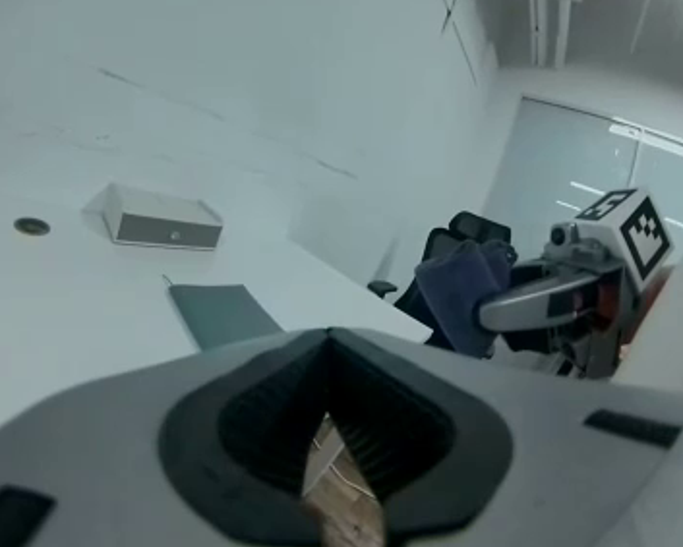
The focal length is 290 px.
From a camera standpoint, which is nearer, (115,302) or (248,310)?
(115,302)

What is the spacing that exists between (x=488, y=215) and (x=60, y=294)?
283.7 centimetres

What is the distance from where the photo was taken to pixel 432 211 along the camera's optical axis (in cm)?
216.9

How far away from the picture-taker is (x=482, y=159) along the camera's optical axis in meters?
2.416

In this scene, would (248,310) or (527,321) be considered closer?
(527,321)

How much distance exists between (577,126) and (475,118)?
95.9cm

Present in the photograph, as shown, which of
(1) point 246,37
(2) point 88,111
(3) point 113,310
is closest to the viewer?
(3) point 113,310

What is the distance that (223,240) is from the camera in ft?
2.573

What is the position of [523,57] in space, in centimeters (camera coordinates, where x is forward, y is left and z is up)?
(201.6, -180.2, 191.6)

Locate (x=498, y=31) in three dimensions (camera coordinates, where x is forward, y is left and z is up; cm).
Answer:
(183.4, -146.9, 202.7)

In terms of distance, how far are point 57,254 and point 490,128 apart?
3005 mm

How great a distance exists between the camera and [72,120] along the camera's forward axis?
1.314ft

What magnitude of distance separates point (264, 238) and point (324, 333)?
2.936 feet

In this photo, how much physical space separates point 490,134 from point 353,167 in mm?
1944

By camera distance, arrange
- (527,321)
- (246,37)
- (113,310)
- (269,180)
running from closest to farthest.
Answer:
(527,321) < (113,310) < (246,37) < (269,180)

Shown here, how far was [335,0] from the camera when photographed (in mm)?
671

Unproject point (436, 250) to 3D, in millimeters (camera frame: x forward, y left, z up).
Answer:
(1693, -555, 122)

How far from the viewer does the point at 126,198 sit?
52.4 cm

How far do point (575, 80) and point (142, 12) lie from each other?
3148 millimetres

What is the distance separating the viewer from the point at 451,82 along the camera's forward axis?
1532mm

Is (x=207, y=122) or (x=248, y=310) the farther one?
(x=207, y=122)

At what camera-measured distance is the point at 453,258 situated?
0.211 meters

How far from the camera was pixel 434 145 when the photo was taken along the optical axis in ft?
5.595
